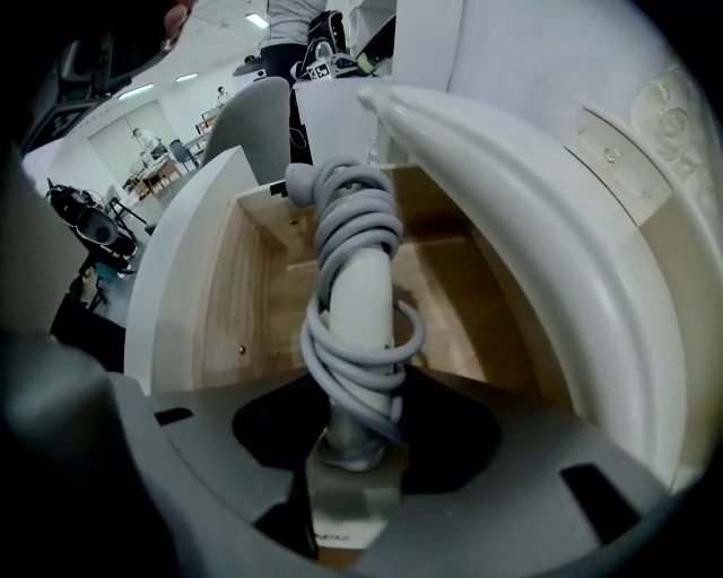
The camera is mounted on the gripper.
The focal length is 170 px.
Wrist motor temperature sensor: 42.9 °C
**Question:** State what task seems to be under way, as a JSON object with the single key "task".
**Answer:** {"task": "putting a cord-wrapped appliance into a drawer or taking it out"}

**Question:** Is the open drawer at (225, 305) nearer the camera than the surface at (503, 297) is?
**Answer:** yes

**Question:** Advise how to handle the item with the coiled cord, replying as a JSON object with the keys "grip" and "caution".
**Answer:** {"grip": "hold it firmly around the body", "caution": "keep the cord from unwinding or snagging on nearby edges"}

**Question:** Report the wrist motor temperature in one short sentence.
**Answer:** The wrist motor temperature is 42.9 °C.

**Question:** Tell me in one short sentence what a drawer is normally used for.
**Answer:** A drawer is normally used for storing things inside furniture.

